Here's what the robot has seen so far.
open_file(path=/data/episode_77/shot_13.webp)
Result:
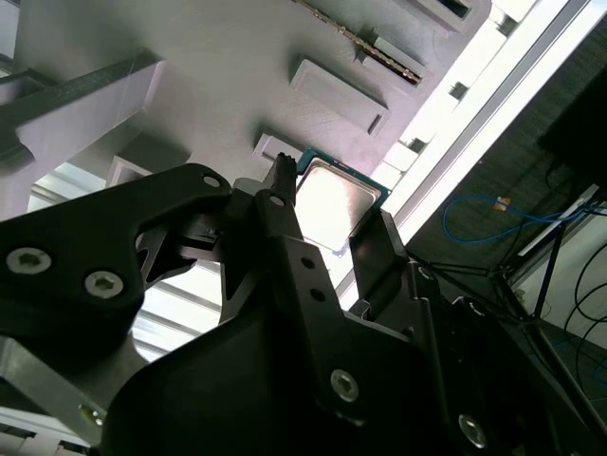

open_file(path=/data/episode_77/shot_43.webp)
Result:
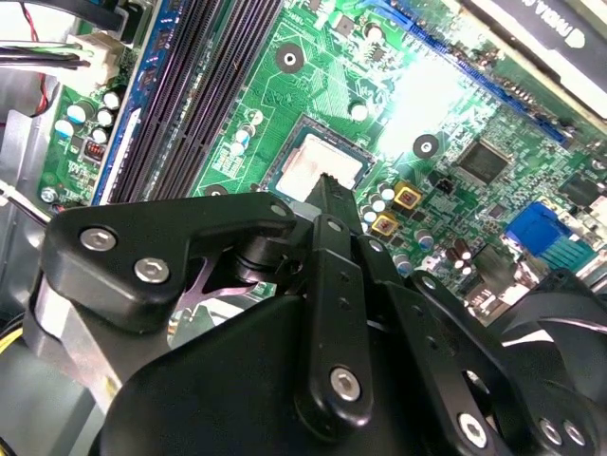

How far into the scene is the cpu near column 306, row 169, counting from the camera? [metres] About 0.180 meters
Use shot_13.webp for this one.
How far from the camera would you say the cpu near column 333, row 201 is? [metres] About 0.153 meters
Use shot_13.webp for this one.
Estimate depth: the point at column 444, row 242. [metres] About 1.320 meters
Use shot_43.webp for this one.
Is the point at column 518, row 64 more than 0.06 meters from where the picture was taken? Yes
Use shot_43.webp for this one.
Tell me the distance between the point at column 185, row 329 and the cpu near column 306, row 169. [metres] About 0.105 meters
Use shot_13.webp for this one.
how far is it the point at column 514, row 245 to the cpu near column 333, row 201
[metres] About 1.361 meters
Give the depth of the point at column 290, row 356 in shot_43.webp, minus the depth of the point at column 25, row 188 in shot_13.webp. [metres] -0.037 meters
